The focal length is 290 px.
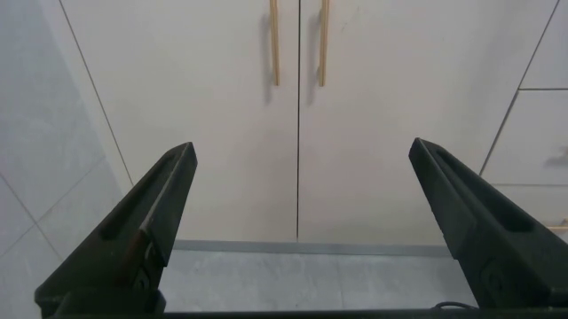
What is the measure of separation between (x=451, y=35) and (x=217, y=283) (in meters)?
0.78

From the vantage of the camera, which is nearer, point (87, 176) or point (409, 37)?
point (409, 37)

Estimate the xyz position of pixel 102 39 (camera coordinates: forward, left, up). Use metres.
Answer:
(0.502, 0.319, 0.217)

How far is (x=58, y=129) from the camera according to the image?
0.52 m

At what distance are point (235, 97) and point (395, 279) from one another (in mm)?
657

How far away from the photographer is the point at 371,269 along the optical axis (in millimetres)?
825

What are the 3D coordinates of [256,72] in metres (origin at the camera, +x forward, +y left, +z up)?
(0.526, 0.049, 0.165)

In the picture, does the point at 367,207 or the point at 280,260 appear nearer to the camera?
the point at 367,207

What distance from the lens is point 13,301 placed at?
45.8cm

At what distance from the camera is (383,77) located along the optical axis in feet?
1.71

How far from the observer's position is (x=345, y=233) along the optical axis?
76.2 centimetres

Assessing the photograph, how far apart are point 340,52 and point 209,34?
0.743ft

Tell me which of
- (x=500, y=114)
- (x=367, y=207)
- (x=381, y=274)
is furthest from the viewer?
(x=381, y=274)

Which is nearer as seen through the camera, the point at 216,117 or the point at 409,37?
the point at 409,37

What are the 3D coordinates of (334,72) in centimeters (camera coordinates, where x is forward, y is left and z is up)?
(52.1, -9.1, 16.4)

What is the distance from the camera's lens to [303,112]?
1.869 feet

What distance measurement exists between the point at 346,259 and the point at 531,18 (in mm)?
682

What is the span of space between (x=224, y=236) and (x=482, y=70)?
681 millimetres

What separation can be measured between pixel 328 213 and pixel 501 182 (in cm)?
39.6

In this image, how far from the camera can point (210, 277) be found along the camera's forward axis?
0.81 metres

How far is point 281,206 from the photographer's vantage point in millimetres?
713

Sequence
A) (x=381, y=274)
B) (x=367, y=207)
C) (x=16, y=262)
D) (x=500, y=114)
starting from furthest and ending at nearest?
(x=381, y=274)
(x=367, y=207)
(x=500, y=114)
(x=16, y=262)

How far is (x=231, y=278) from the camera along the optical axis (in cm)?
80.7
